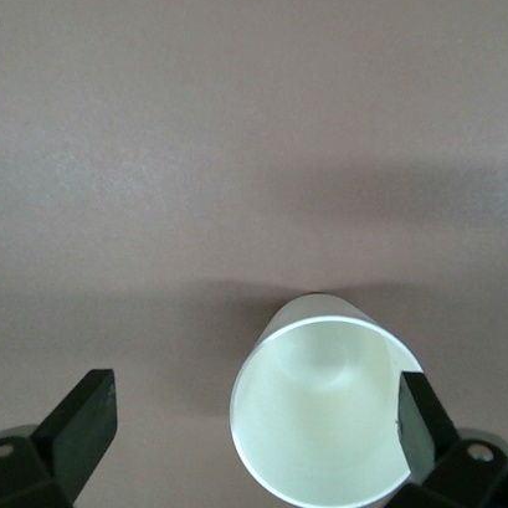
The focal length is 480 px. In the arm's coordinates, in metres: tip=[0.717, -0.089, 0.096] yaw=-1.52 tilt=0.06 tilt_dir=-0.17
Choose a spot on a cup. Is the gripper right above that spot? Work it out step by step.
Cup: pixel (314, 395)
Going straight down, the gripper lands at: (266, 322)
Offset right in the picture ≈ 0.025 m
Offset up in the picture ≈ -0.039 m
Picture right, in the arm's axes = (cos(yaw), sin(yaw)) = (cos(-1.52), sin(-1.52)) = (0.051, -0.999)
Picture up, in the arm's axes = (-sin(yaw), cos(yaw)) = (0.999, 0.051)
Move = offset right × picture right + offset up × picture up = 0.025 × (0.051, -0.999) + (-0.039) × (0.999, 0.051) = (-0.038, -0.027) m
New position = tip + move = (0.717, -0.089) + (-0.038, -0.027) = (0.679, -0.116) m
Distance to move = √((-0.038)² + (-0.027)²) = 0.047 m
Lined up (within 0.02 m)? 0.047 ≥ 0.02, so no
